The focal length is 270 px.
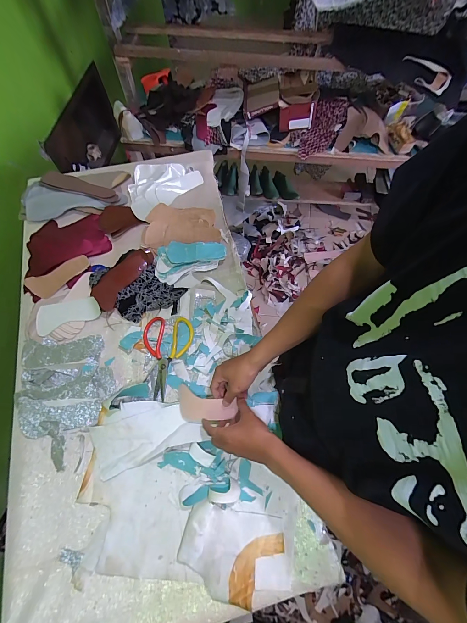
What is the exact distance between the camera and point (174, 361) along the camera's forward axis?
25.87 inches

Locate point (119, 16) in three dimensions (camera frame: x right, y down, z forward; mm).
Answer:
(-357, -924, 843)

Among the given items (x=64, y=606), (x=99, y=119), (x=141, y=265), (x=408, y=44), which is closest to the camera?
(x=64, y=606)

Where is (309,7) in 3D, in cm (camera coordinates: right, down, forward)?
(26.2, -104.8, 92.7)

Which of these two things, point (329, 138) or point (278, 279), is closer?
point (329, 138)

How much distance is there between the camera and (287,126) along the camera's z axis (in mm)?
1117

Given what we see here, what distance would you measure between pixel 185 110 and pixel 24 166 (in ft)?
2.235

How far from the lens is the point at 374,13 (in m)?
0.991

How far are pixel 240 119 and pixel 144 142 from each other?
408mm

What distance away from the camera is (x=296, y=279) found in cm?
162.9

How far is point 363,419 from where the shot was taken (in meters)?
0.306

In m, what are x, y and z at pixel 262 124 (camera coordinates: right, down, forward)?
(0.122, -0.783, 1.124)

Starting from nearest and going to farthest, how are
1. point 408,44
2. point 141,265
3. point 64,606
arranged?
point 64,606
point 141,265
point 408,44

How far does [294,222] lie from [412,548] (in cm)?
174.8

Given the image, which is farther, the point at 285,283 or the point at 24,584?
the point at 285,283

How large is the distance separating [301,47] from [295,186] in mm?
803

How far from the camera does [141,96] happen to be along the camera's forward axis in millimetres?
1173

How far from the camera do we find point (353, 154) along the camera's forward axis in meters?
1.149

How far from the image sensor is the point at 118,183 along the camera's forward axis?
0.854 m

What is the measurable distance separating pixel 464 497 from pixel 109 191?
988 millimetres

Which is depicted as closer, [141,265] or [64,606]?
[64,606]

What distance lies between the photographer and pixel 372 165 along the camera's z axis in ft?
3.883

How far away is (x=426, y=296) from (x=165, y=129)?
4.213ft
